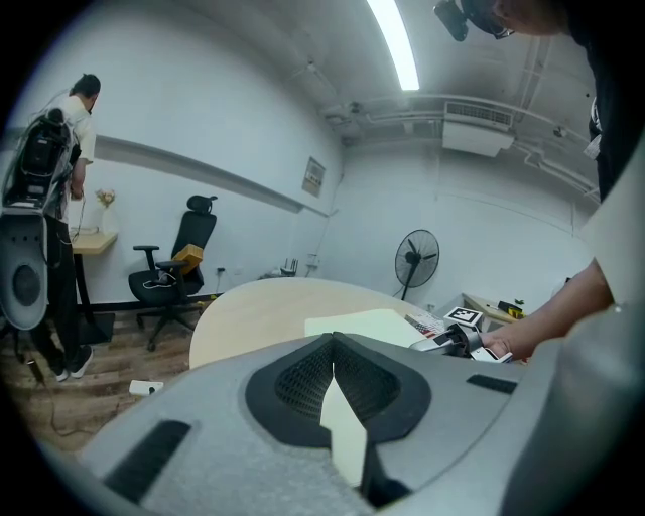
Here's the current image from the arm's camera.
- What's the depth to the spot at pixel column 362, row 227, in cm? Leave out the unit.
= 261.4
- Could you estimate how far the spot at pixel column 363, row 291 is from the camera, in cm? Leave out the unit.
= 95.8
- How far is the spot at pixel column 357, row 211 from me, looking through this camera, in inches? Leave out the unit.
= 105.3
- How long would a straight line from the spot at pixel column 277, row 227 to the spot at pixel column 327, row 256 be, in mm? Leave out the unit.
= 1134
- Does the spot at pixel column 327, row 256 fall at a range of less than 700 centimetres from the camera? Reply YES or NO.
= YES
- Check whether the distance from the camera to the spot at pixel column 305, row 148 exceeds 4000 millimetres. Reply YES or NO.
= NO
